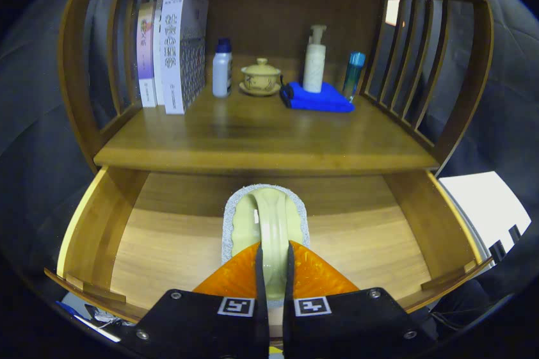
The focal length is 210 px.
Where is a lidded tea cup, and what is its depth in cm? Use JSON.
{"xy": [261, 77], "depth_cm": 37.8}
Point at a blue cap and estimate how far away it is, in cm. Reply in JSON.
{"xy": [224, 46], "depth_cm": 32.6}
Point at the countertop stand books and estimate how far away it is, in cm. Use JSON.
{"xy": [173, 52], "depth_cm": 24.8}
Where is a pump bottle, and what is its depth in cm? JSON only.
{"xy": [314, 61], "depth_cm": 39.6}
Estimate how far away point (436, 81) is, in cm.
26.8
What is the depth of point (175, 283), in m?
0.195
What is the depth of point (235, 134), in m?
0.292
